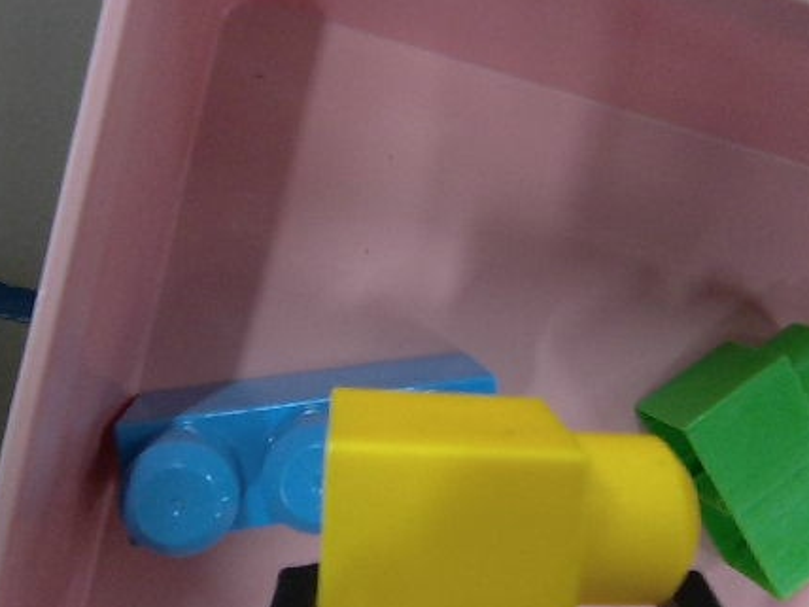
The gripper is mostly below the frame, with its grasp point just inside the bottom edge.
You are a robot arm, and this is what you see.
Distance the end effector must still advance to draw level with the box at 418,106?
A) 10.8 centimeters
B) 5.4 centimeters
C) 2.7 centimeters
A) 10.8 centimeters
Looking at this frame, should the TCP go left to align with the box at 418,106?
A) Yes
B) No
A) Yes
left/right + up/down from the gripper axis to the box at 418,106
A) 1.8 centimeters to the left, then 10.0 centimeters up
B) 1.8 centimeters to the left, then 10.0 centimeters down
A) 1.8 centimeters to the left, then 10.0 centimeters up
